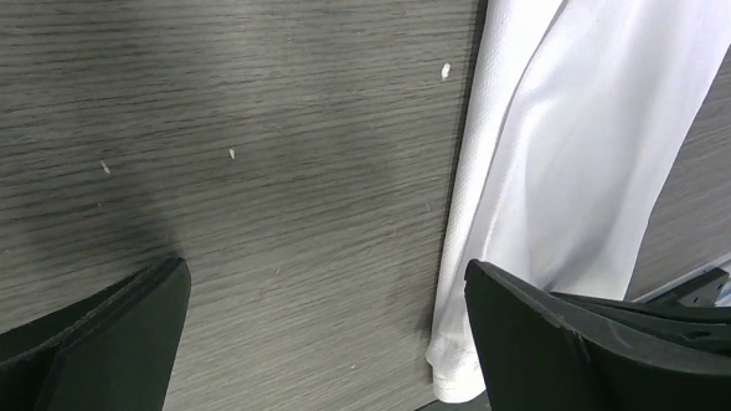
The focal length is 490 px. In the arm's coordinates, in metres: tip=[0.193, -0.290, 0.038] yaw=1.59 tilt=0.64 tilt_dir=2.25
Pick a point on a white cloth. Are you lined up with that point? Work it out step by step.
White cloth: pixel (609, 27)
Spot straight below the gripper: (289, 232)
Offset right in the image: about 0.142 m
Offset up in the image: about 0.059 m
Image right, in the arm's axes = (cos(yaw), sin(yaw)) = (cos(1.59), sin(1.59)) = (-0.019, 1.000)
Image up, in the arm's axes = (-sin(yaw), cos(yaw)) = (-1.000, -0.019)
Move = offset right * image right + offset up * image up = 0.142 * (-0.019, 1.000) + 0.059 * (-1.000, -0.019) = (-0.062, 0.141) m
Target = tip + move = (0.193, -0.290) + (-0.062, 0.141) = (0.131, -0.149) m
Length of the move = sqrt((-0.062)^2 + 0.141^2) = 0.154 m
Lined up (within 0.02 m)? 0.154 >= 0.02, so no
